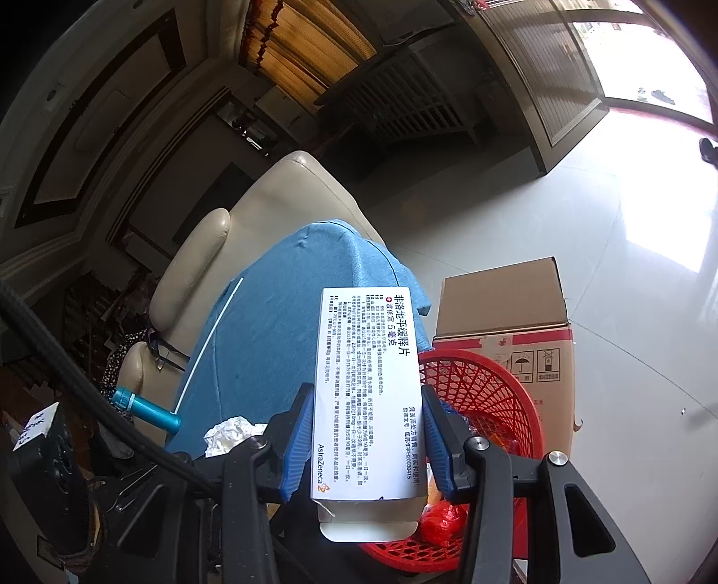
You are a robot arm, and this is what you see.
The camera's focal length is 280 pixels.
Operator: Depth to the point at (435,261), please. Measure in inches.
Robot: 48.6 in.
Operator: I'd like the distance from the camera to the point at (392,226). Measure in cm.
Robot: 164.3 cm.
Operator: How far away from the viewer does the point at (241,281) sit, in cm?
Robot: 88.6 cm.
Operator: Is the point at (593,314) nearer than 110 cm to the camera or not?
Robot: Yes.
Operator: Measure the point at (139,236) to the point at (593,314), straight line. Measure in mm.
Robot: 5588 mm.
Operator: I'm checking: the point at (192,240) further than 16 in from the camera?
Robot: Yes.
